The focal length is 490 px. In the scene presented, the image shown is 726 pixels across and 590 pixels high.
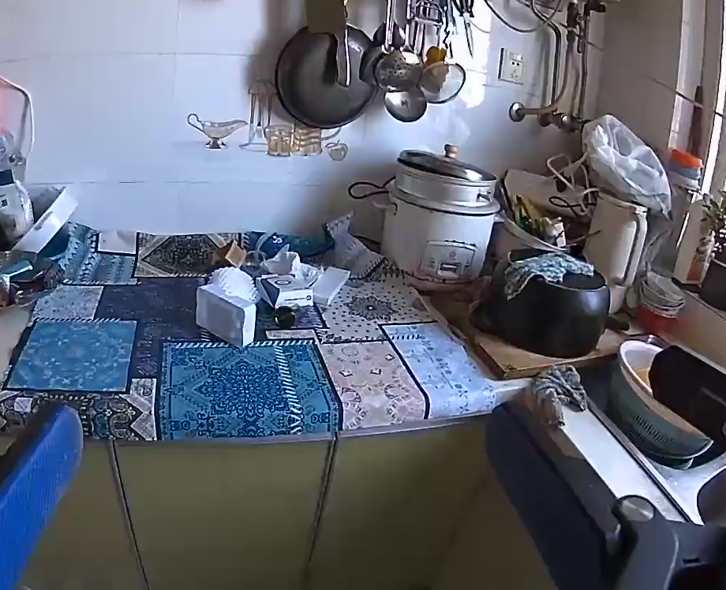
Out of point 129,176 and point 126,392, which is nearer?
point 126,392

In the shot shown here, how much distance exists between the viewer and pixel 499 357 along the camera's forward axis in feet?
2.584

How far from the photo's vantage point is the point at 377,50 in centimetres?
91.4

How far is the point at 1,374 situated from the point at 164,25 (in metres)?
0.737

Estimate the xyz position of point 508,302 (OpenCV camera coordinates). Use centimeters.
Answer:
(25.7, 1.5, 82.7)

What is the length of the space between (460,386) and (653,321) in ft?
1.902

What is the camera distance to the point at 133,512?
67.5 centimetres

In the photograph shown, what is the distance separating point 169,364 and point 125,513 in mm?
282

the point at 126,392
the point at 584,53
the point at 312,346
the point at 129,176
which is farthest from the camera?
the point at 584,53

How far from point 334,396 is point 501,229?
2.016 feet

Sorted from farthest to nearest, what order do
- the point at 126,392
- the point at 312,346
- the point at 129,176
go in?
1. the point at 129,176
2. the point at 312,346
3. the point at 126,392

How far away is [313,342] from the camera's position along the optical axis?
2.601ft

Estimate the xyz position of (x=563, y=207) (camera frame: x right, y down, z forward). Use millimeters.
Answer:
(490, -202, 1088)

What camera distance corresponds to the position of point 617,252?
0.967m

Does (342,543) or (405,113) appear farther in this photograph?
(405,113)

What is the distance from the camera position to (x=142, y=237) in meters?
0.982

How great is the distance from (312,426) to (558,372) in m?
0.418

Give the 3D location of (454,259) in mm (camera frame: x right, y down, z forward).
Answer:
(188, -71, 973)

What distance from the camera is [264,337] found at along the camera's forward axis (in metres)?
0.785

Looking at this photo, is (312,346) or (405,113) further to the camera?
(405,113)

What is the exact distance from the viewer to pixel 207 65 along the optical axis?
0.885 meters

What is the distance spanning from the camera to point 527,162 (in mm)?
1227

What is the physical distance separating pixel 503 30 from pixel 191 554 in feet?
4.386
